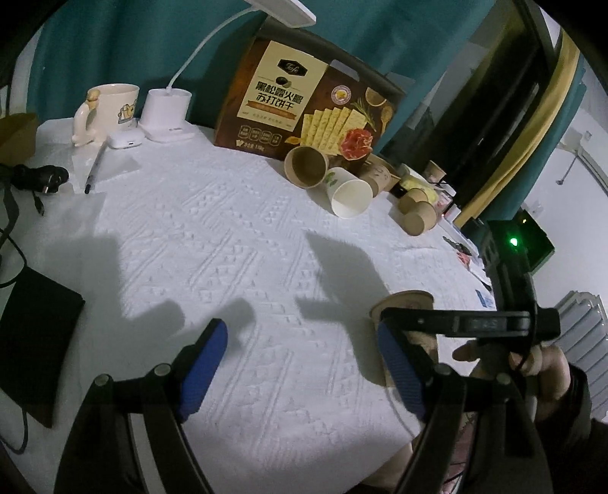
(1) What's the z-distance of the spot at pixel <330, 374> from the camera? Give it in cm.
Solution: 18.6 cm
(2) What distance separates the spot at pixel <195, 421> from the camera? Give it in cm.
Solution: 11.4 cm
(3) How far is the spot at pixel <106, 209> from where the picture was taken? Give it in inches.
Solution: 7.0 in
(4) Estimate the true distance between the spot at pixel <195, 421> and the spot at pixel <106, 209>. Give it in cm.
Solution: 21.8 cm
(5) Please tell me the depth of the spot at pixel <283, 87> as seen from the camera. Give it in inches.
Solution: 12.4 in
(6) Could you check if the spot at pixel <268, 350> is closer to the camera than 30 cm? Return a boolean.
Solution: true
